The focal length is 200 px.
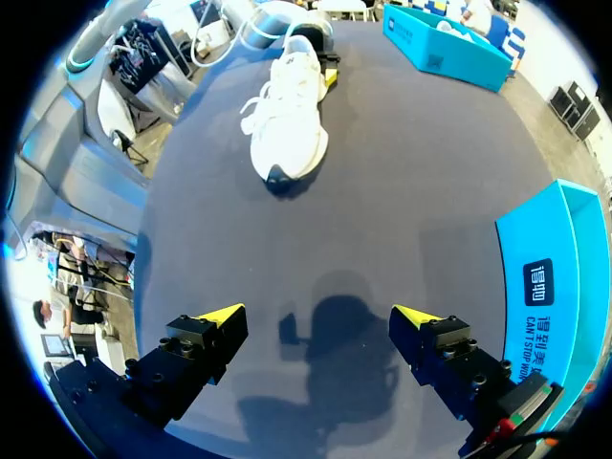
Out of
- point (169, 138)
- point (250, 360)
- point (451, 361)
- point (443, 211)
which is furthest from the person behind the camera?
point (169, 138)

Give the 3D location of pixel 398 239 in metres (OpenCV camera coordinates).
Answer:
(0.097, 0.005, 0.234)

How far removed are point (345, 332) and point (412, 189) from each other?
203 mm

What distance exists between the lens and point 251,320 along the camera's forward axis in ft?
0.744

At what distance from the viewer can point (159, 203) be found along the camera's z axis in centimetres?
29.8

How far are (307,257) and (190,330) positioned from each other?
0.595 feet

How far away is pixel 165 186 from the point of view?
1.006 ft

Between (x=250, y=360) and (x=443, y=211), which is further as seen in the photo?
(x=443, y=211)

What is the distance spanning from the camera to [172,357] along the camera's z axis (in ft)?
0.164

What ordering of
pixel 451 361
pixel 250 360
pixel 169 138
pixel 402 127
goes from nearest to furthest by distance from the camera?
pixel 451 361, pixel 250 360, pixel 402 127, pixel 169 138

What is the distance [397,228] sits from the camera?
0.238m

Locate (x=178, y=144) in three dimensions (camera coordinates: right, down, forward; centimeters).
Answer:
(-31.9, -20.5, 33.8)

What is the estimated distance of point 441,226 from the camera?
0.760 feet

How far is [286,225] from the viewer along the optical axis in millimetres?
255

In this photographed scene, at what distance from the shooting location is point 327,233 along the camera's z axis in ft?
0.807

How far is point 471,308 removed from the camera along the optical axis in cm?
19.7

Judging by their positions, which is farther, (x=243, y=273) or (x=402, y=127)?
(x=402, y=127)

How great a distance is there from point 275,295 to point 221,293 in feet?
0.260

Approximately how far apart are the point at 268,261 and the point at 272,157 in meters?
0.127

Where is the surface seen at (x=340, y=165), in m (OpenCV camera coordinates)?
(0.030, -0.098, 0.270)

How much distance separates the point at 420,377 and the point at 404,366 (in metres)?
0.164

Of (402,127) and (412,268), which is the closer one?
(412,268)

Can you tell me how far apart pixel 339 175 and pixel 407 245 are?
0.424 feet
